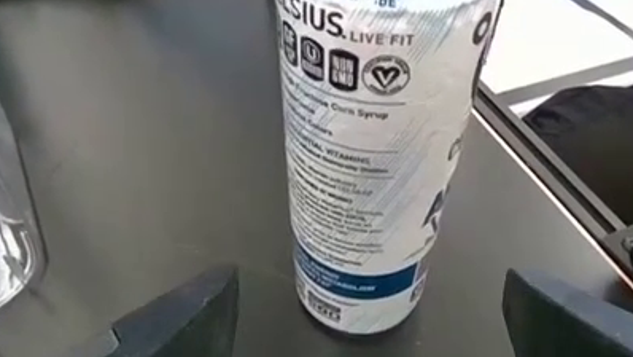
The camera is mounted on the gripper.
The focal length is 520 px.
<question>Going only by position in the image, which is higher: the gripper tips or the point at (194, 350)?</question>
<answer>the gripper tips</answer>
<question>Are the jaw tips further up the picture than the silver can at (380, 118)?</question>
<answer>no</answer>
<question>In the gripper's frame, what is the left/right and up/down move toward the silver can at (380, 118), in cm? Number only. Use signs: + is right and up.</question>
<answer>(0.3, 3.1)</answer>
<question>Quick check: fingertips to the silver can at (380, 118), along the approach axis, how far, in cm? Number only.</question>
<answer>3.3</answer>
